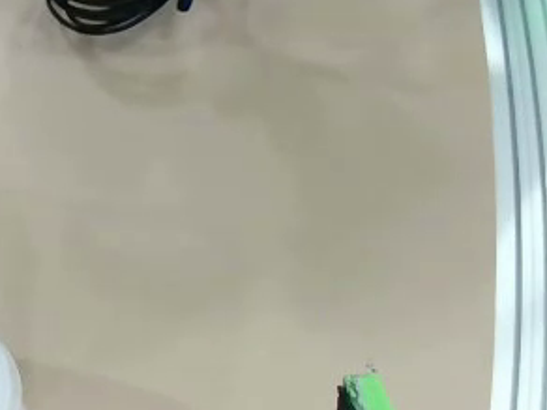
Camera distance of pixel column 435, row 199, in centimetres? 47.1cm
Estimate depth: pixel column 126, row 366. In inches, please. 16.0in
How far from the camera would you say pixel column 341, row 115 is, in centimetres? 50.0cm
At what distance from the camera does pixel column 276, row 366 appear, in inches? 16.2in
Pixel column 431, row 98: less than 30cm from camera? no
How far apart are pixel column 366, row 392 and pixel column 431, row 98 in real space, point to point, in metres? 0.413m
